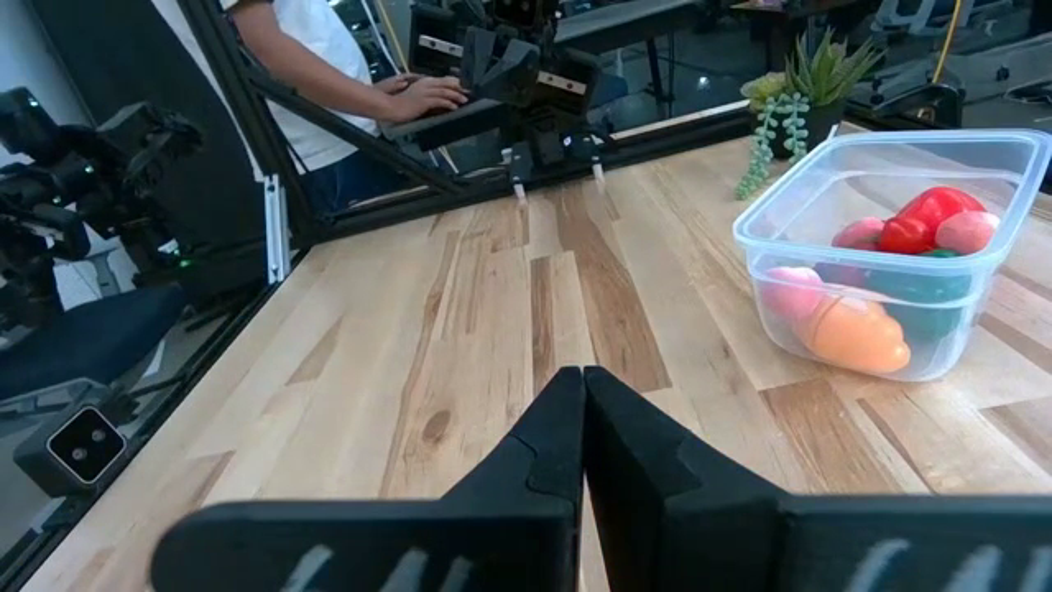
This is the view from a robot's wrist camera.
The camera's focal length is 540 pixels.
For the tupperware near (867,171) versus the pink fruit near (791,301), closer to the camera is the pink fruit.
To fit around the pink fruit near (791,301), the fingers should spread 3 cm.
